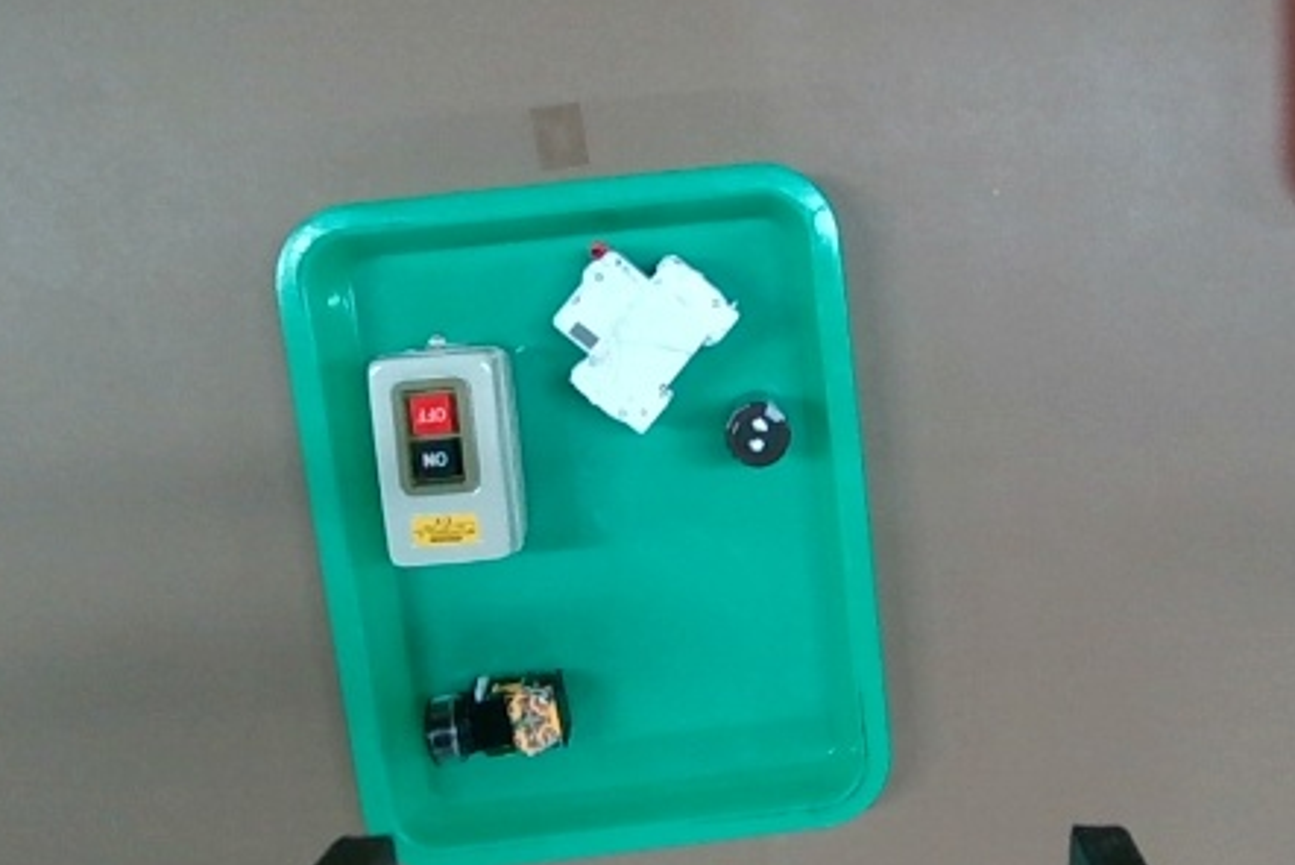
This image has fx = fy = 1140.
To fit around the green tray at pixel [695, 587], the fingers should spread 26 cm.
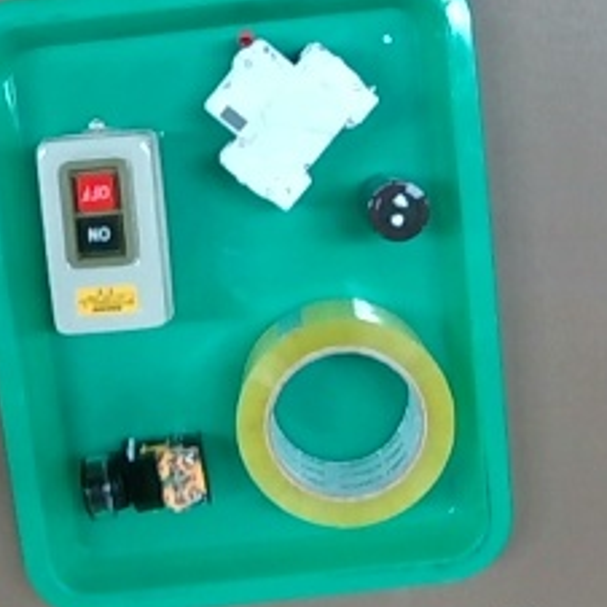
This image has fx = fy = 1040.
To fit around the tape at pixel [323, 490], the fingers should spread 11 cm.
